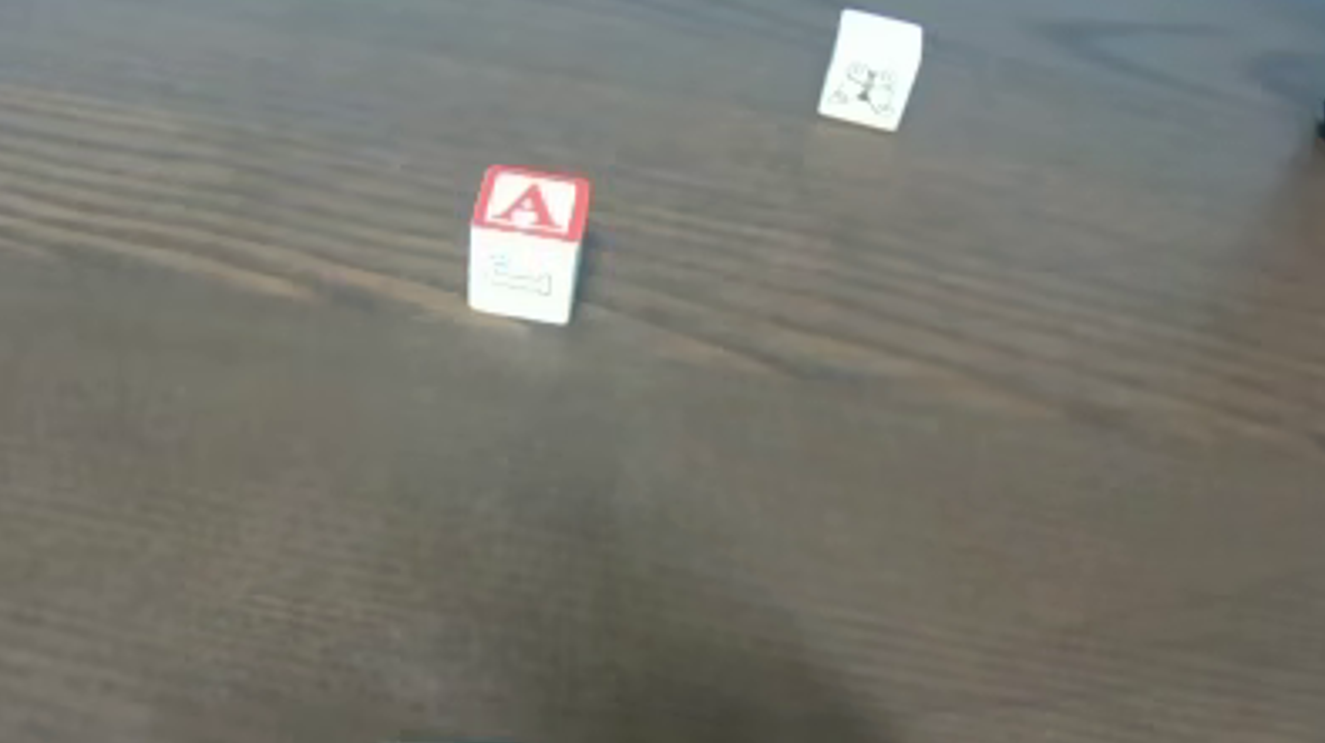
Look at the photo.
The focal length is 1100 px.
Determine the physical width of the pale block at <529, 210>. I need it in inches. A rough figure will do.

1 inch

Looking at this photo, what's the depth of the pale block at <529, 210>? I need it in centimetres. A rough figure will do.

Depth: 30 centimetres.

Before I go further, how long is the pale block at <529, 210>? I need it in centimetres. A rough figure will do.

4 centimetres or so.

